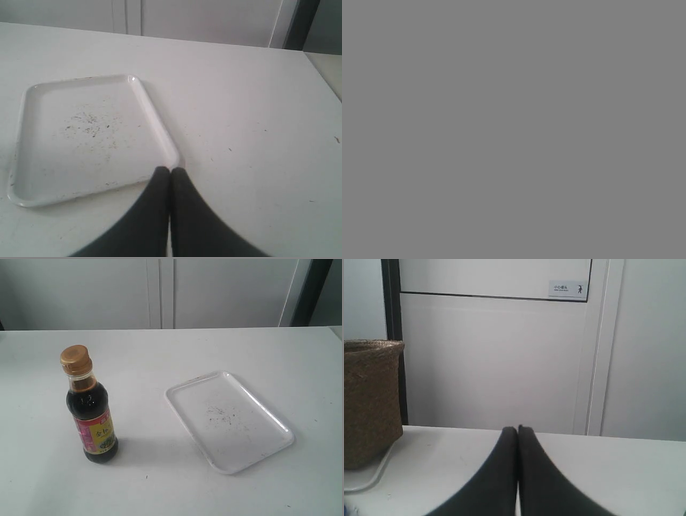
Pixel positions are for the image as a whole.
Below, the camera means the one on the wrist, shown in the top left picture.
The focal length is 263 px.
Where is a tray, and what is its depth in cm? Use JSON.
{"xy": [32, 176], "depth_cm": 31.7}
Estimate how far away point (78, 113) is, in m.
0.417
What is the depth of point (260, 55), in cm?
63.3
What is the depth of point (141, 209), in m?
0.080
